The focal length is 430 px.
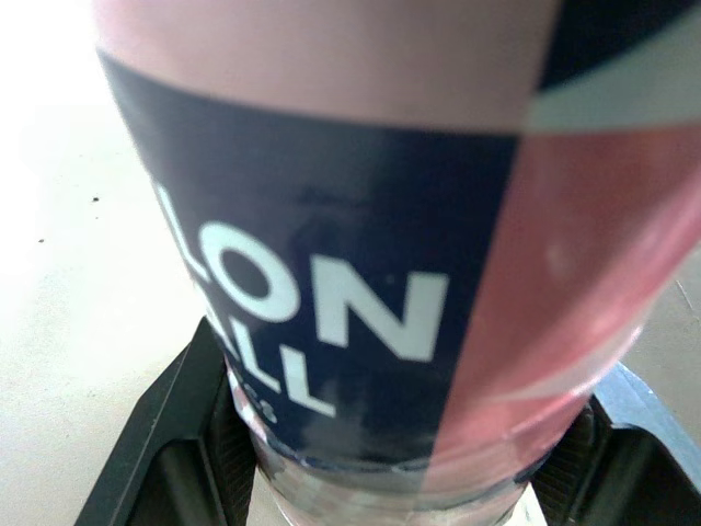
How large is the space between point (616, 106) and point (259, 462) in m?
0.072

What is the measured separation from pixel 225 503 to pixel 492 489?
0.133 ft

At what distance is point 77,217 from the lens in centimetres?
15.0

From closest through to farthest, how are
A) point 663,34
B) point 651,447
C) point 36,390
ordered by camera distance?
point 663,34, point 651,447, point 36,390

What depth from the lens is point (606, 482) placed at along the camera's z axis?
0.063 metres

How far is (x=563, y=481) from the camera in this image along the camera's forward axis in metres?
0.066

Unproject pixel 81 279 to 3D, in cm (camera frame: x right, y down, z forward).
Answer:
(-8.6, 0.5, 13.6)

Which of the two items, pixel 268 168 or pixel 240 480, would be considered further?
pixel 240 480

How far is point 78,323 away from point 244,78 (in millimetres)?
120

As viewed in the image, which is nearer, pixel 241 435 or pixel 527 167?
pixel 527 167

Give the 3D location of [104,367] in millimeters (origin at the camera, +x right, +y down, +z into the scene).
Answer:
(-69, 29, 119)

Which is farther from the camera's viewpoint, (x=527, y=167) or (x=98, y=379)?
(x=98, y=379)

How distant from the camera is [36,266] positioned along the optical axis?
0.138 metres

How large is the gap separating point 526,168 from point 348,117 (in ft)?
0.052

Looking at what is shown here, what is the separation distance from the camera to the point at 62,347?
122mm

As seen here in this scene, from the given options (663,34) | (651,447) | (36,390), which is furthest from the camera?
(36,390)

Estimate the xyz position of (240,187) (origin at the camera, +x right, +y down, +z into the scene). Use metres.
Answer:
(-0.011, -0.007, 0.042)

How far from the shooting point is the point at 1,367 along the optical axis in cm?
11.8

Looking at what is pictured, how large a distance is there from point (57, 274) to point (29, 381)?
36 millimetres

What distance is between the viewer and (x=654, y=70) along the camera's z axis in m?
0.035

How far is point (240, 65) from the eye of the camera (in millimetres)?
36

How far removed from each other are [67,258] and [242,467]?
109 mm

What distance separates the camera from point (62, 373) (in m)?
0.117
